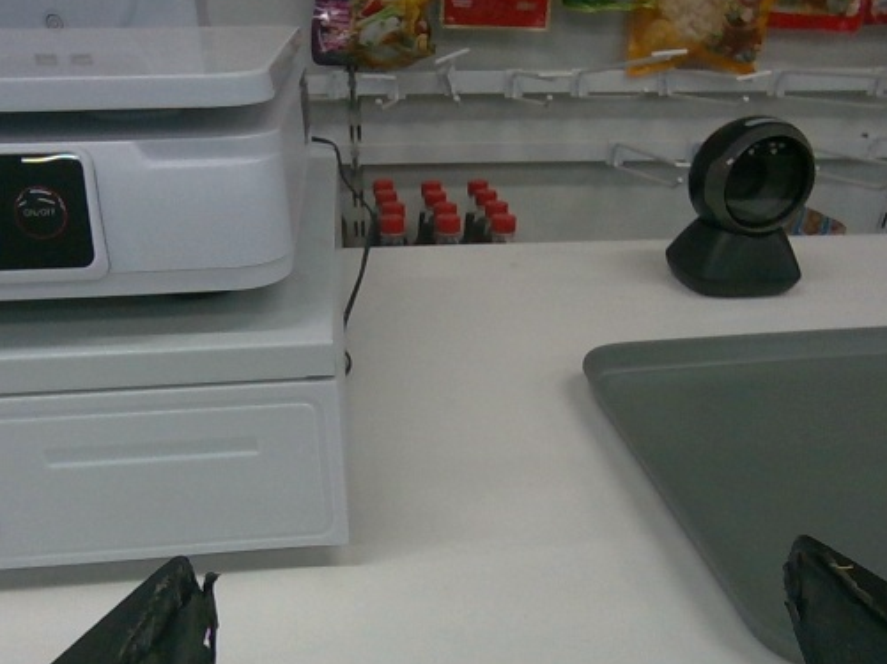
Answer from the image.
Operator: Figure out the distance from the fingertips to the drawer at 77,326. Give it in metres. Answer in a sentence.
Robot: The drawer at 77,326 sits 0.226 meters from the gripper's fingertips.
